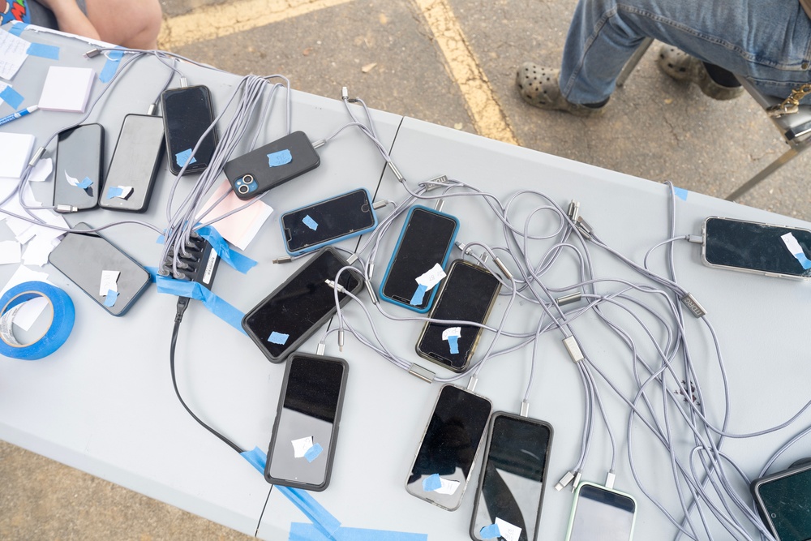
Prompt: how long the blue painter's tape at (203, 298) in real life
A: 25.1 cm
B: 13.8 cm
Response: B

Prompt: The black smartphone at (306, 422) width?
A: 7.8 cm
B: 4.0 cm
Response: A

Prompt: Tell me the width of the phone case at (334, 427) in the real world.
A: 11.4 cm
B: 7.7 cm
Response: B

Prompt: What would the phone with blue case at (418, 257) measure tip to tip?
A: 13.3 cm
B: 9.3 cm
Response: A

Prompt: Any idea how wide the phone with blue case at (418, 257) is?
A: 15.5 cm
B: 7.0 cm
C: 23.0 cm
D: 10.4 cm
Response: B

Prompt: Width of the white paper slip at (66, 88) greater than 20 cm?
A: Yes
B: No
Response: B

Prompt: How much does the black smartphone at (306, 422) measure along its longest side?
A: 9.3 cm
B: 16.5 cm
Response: B

